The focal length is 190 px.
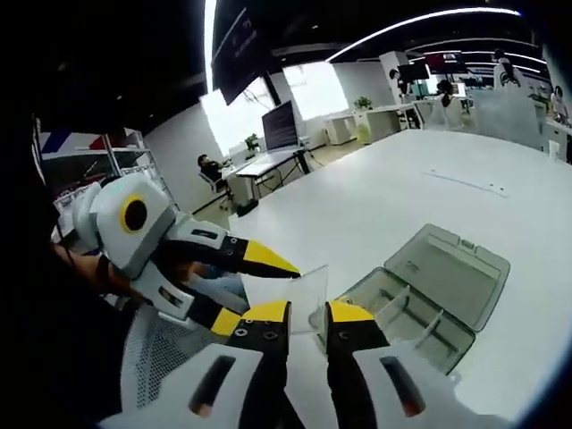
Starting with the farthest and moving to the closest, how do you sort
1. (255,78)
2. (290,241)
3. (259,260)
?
(255,78), (290,241), (259,260)

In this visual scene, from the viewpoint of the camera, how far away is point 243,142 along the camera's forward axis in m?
2.662

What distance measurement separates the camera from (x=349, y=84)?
177.40 inches

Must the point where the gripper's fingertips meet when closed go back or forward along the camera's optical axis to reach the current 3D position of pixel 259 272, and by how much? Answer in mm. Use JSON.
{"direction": "forward", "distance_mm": 23}

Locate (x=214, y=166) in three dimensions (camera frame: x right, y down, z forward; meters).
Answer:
(-1.676, -1.000, 3.294)

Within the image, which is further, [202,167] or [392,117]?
[392,117]

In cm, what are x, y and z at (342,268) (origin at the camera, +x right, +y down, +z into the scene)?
(7.3, 8.7, 31.3)

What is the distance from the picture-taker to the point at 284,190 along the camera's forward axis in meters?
0.769

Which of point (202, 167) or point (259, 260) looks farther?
point (202, 167)

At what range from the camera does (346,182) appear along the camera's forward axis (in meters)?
0.615

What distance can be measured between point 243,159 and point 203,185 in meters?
2.227

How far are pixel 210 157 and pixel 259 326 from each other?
4.723 metres

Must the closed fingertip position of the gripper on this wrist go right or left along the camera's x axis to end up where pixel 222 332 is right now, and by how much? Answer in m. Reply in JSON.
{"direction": "left", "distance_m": 0.063}

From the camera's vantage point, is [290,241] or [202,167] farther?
[202,167]

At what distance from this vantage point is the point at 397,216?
1.216 ft

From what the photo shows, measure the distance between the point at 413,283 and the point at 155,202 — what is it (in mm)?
284

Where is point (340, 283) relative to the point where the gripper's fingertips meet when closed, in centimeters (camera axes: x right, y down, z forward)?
(5.3, 5.0, 15.9)

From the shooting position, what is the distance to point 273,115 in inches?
35.37

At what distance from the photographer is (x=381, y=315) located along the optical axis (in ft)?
0.568

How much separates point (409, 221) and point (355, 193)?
211 millimetres

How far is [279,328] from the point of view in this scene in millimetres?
72

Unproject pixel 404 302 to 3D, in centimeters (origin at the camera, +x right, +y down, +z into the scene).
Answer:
(12.9, 10.5, 19.2)

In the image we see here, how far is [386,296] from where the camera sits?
22.5cm

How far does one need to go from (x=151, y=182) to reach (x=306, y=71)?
563.1 centimetres

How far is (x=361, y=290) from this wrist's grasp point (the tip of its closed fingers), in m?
0.123

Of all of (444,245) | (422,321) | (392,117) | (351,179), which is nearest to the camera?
(422,321)

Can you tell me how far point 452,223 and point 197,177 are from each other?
479.8 cm
